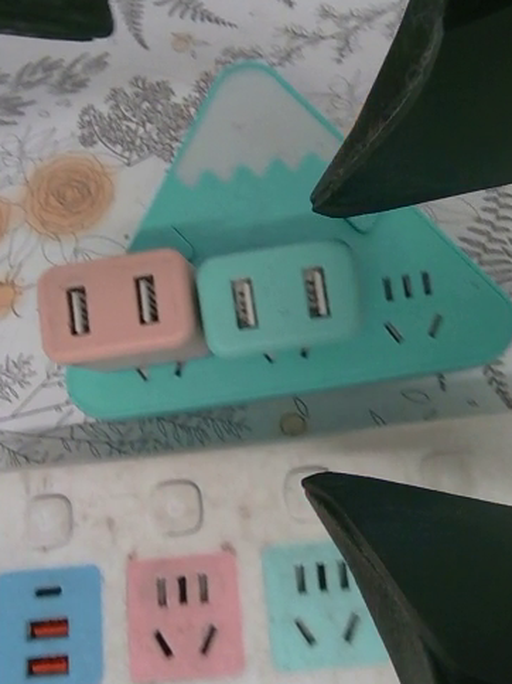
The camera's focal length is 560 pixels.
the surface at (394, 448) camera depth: 0.172 metres.
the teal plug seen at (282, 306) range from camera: 0.137 metres.
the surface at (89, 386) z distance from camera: 0.186 metres.
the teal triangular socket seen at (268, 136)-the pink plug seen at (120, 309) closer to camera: The pink plug.
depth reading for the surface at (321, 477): 0.148 metres.
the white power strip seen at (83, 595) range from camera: 0.168 metres.
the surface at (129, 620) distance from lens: 0.165 metres.
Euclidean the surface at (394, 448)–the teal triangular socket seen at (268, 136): 0.111 metres.
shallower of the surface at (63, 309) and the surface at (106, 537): The surface at (63, 309).
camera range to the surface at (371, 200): 0.135 metres.
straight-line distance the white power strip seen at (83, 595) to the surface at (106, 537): 0.018 metres.
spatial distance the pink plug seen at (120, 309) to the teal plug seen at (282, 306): 0.041 metres.
